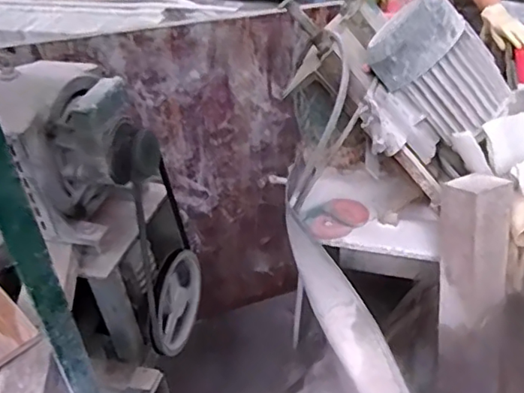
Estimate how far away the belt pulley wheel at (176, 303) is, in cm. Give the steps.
Edge pixels: (182, 249), (170, 358)
Real size ≈ 21.9 cm
Size in the image = √((182 − 170)² + (358 − 249)²) = 110 px
Focal length ≈ 550 px
Depth = focal length × real size ÷ size in the image = 550 × 21.9 ÷ 110 = 109.5 cm
